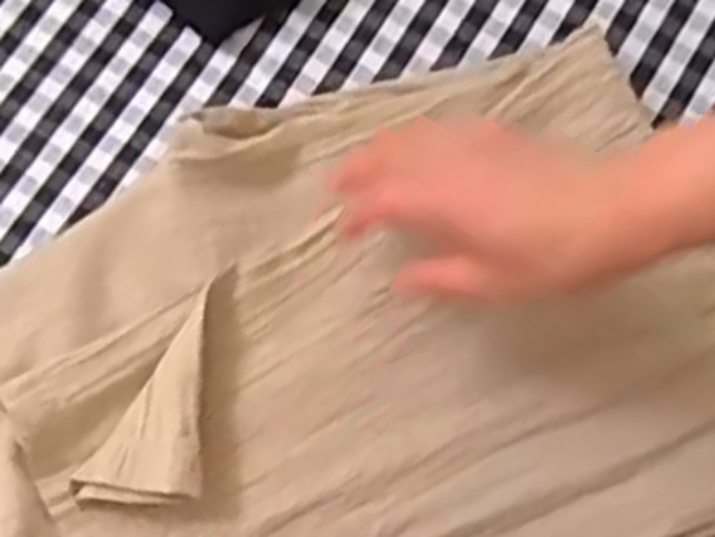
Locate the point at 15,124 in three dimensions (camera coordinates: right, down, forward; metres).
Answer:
(-0.191, -0.078, 0.597)

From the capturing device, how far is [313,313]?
1.845 ft

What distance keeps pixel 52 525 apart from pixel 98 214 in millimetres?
164

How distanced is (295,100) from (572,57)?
0.493 ft

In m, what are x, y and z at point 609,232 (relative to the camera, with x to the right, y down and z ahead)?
(0.102, -0.013, 0.455)

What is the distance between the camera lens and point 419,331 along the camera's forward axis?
0.56m

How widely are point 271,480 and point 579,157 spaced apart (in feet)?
0.69

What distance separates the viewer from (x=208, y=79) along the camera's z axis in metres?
0.62

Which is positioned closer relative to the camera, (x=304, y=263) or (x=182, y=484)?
(x=182, y=484)

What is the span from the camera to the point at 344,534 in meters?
0.52

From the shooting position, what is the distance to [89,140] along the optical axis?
1.963 feet

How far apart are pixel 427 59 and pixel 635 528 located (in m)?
0.28

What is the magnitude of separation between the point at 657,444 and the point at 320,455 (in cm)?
17.2

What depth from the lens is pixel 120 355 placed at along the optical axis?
544 millimetres

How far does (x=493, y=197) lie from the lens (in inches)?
18.83

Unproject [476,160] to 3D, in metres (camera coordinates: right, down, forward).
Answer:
(0.053, -0.046, 0.502)

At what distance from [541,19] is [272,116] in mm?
172

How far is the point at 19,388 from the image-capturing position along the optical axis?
524mm

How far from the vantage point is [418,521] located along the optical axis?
20.87 inches
